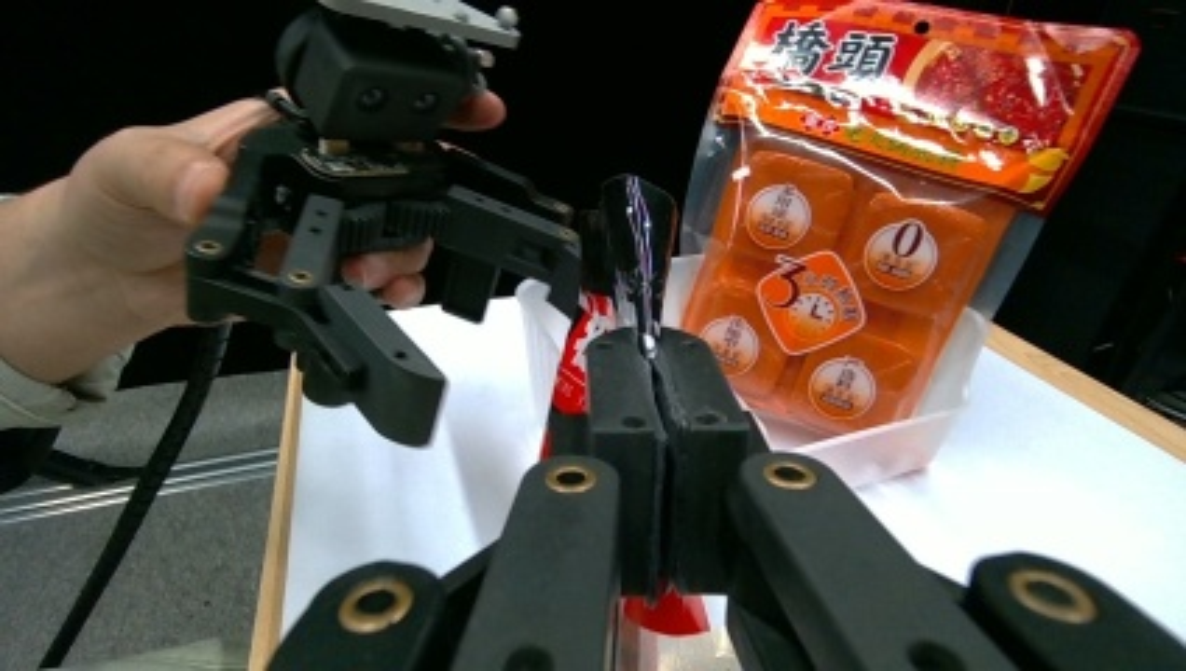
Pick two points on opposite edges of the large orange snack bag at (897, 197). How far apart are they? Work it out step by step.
Actual size ≈ 18.0 cm
Endpoints: (715, 107), (1018, 258)
Size in pixels = √((1018 - 715)² + (258 - 107)²) = 339 px
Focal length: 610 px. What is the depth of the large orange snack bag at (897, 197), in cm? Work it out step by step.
Distance from the camera = focal length · actual size / size in pixels = 610 · 18.0 / 339 = 32.4 cm
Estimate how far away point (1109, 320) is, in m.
1.356
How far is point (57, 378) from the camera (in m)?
0.234
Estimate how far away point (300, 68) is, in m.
0.187
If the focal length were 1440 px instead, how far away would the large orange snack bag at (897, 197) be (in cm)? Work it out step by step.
Distance from the camera = focal length · actual size / size in pixels = 1440 · 18.0 / 339 = 76.5 cm
